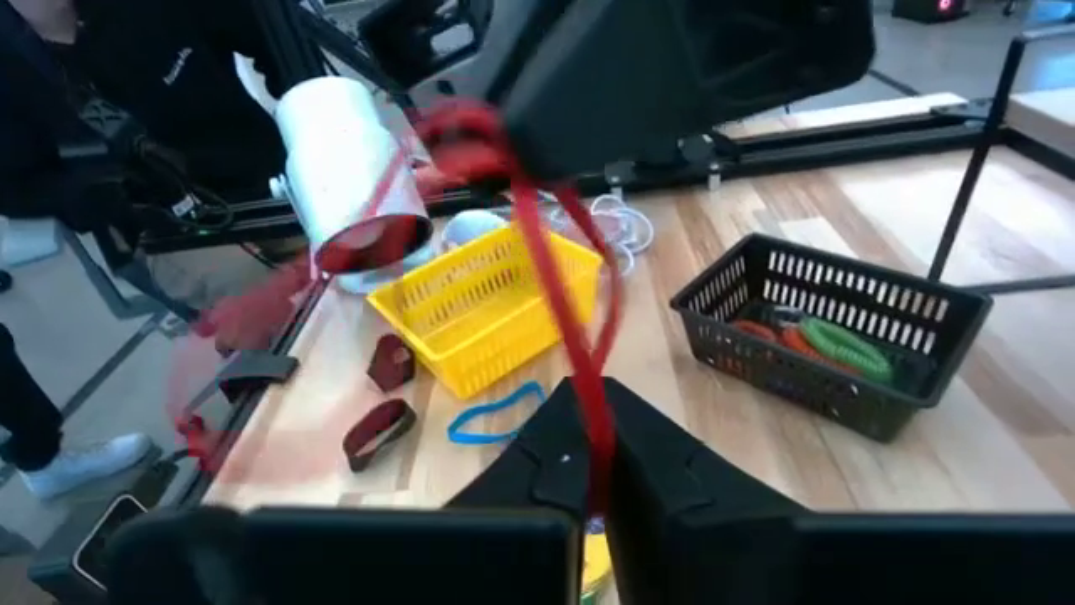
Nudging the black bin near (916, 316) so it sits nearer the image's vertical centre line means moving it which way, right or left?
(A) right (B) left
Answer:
(B)
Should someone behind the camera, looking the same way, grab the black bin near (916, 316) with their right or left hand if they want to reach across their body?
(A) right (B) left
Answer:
(B)
